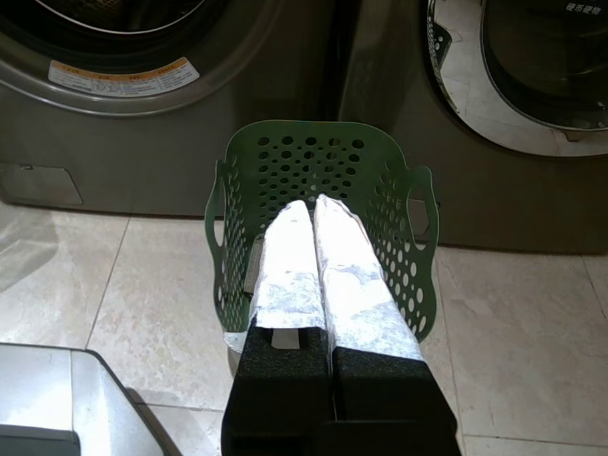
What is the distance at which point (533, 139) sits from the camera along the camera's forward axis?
0.696m

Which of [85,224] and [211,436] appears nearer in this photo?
[211,436]

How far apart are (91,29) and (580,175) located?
887 mm

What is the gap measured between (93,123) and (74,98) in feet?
0.165

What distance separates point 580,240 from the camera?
0.964 m

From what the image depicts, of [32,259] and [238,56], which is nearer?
[238,56]

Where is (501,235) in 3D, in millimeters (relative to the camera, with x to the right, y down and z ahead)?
(422, 15, 949)

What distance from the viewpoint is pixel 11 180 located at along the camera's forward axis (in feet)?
2.786

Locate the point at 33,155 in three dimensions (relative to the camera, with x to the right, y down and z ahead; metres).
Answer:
(-0.522, -0.140, 0.790)

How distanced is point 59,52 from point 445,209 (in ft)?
2.471

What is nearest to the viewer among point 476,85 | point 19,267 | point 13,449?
point 13,449

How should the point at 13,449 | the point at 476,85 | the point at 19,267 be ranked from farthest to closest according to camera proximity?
1. the point at 19,267
2. the point at 476,85
3. the point at 13,449

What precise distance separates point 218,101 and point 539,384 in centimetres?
78.9

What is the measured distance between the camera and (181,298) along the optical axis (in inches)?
33.52

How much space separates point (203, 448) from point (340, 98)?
623 millimetres

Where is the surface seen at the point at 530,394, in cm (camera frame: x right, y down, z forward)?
(42.3, 31.2, 82.4)

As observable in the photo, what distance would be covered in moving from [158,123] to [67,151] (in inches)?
7.99

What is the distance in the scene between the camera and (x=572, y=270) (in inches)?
39.59

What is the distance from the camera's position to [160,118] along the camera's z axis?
2.390 feet

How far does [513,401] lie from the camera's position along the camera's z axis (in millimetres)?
811

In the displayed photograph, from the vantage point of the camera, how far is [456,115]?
2.229ft

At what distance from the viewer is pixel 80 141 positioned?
29.98 inches
